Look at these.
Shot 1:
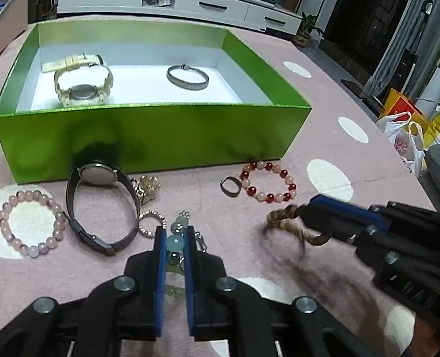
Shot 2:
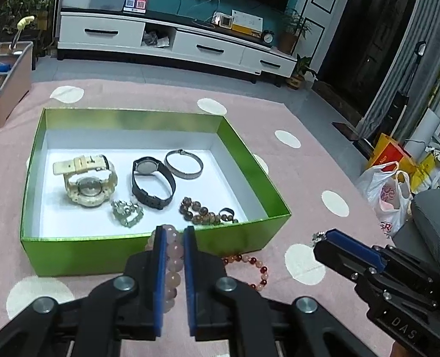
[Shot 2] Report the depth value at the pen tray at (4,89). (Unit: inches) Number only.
11.3

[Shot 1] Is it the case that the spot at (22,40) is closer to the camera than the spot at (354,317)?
No

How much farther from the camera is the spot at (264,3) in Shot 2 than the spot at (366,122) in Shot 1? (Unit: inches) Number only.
57.5

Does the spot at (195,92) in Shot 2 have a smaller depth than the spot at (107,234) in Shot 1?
No

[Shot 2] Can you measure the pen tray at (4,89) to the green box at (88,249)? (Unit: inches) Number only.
12.6

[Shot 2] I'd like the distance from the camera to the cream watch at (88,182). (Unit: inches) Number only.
11.4

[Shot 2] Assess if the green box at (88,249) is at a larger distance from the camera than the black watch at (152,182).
No

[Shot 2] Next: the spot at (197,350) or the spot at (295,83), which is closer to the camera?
spot at (197,350)

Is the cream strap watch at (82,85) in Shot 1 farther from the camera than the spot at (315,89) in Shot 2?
No

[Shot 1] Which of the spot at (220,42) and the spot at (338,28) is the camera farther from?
spot at (338,28)

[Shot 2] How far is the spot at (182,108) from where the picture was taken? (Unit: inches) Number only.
21.2

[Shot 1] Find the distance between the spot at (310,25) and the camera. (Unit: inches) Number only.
90.8

